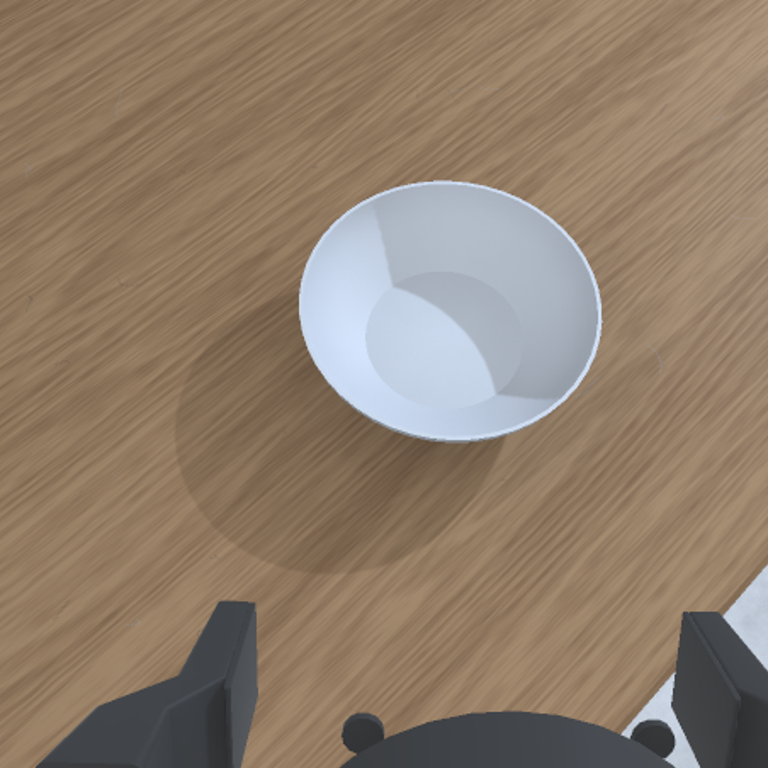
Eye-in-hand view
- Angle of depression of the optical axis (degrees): 63
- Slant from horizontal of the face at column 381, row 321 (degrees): 0
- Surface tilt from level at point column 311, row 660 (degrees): 0
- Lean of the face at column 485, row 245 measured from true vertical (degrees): 49
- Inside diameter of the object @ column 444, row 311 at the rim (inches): 3.4
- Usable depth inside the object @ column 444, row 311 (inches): 0.8
